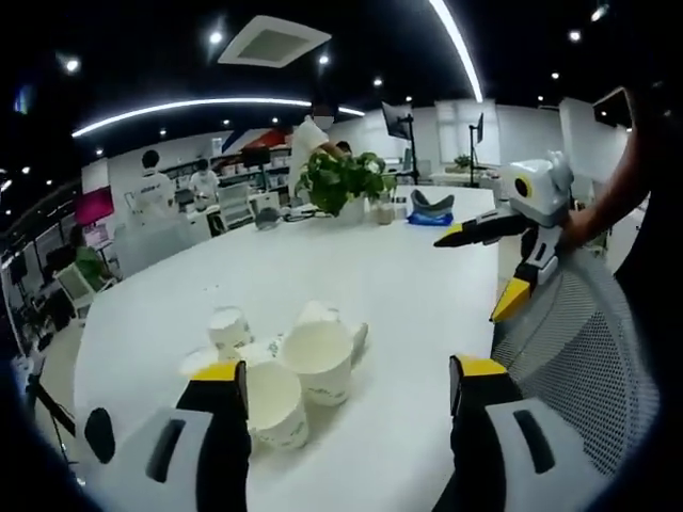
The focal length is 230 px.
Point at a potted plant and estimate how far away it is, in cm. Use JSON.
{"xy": [337, 186], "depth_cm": 78.0}
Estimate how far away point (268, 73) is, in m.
2.715
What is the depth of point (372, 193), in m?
0.836
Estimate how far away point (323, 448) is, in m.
0.167
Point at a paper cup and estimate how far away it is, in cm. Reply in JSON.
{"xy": [279, 424], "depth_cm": 13.1}
